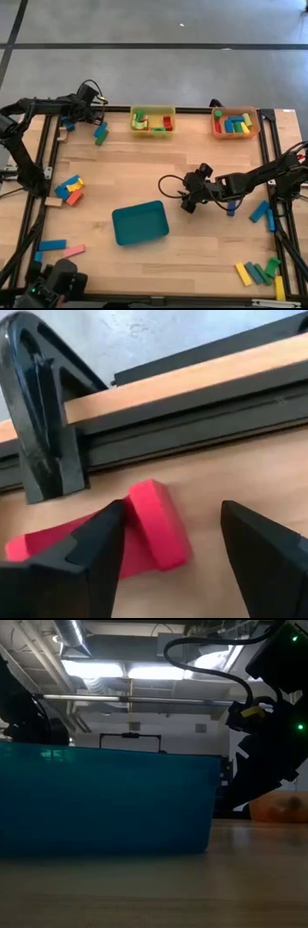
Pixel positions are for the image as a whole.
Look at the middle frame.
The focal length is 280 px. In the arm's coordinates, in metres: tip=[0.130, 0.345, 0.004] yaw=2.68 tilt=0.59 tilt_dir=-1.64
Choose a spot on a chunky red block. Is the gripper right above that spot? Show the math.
Chunky red block: at (156, 525)
Where the gripper would land: (166, 515)
Error right in the picture ≈ 0.000 m
Error up in the picture ≈ -0.004 m
Picture right, in the arm's axes = (cos(yaw), sin(yaw)) = (cos(2.68), sin(2.68)) = (-0.895, 0.445)
Picture up, in the arm's axes = (-sin(yaw), cos(yaw)) = (-0.445, -0.895)
Move = error right * picture right + error up * picture up = 0.000 * (-0.895, 0.445) + (-0.004) * (-0.445, -0.895) = (0.002, 0.004) m
Goal = tip + move = (0.130, 0.345) + (0.002, 0.004) = (0.132, 0.349) m
Length of the move = sqrt(0.002^2 + 0.004^2) = 0.004 m
Lined up (within 0.02 m)? 0.004 < 0.02, so yes
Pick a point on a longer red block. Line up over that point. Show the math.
Longer red block: at (40, 539)
Where the gripper would land: (166, 515)
Error right in the picture ≈ -0.047 m
Error up in the picture ≈ -0.010 m
Picture right, in the arm's axes = (cos(yaw), sin(yaw)) = (cos(2.68), sin(2.68)) = (-0.895, 0.445)
Picture up, in the arm's axes = (-sin(yaw), cos(yaw)) = (-0.445, -0.895)
Move = error right * picture right + error up * picture up = -0.047 * (-0.895, 0.445) + (-0.010) * (-0.445, -0.895) = (0.047, -0.012) m
Goal = tip + move = (0.130, 0.345) + (0.047, -0.012) = (0.177, 0.333) m
Length of the move = sqrt(0.047^2 + (-0.012)^2) = 0.049 m
Already lined up (within 0.02 m)? 0.049 >= 0.02, so no
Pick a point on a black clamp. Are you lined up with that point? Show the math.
Black clamp: at (37, 422)
Where the gripper would land: (166, 515)
Error right in the picture ≈ -0.040 m
Error up in the picture ≈ 0.031 m
Picture right, in the arm's axes = (cos(yaw), sin(yaw)) = (cos(2.68), sin(2.68)) = (-0.895, 0.445)
Picture up, in the arm's axes = (-sin(yaw), cos(yaw)) = (-0.445, -0.895)
Move = error right * picture right + error up * picture up = -0.040 * (-0.895, 0.445) + 0.031 * (-0.445, -0.895) = (0.022, -0.046) m
Goal = tip + move = (0.130, 0.345) + (0.022, -0.046) = (0.152, 0.299) m
Length of the move = sqrt(0.022^2 + (-0.046)^2) = 0.051 m
Lined up (within 0.02 m)? 0.051 >= 0.02, so no
